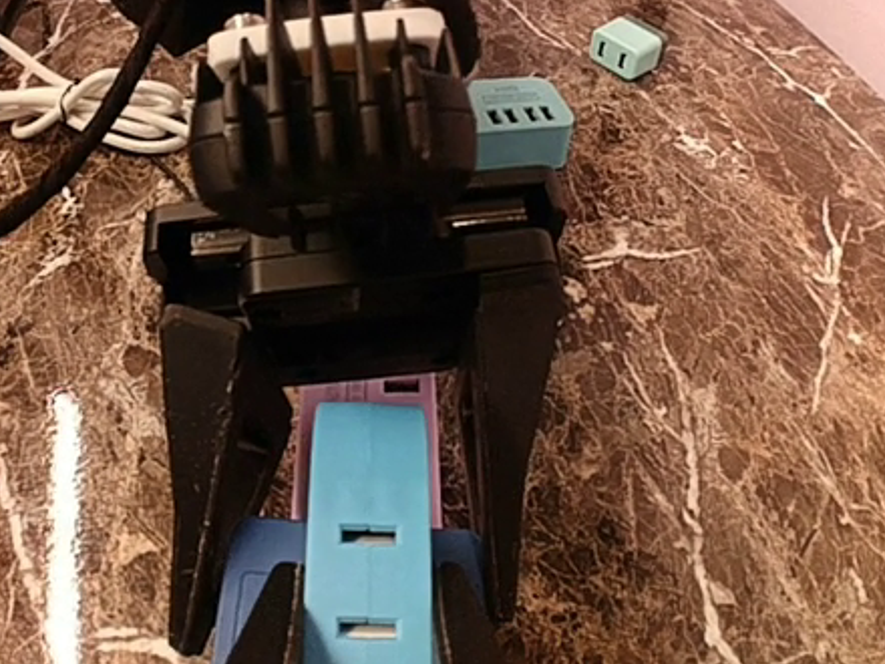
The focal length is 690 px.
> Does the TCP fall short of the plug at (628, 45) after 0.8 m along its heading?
no
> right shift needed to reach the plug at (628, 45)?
yes
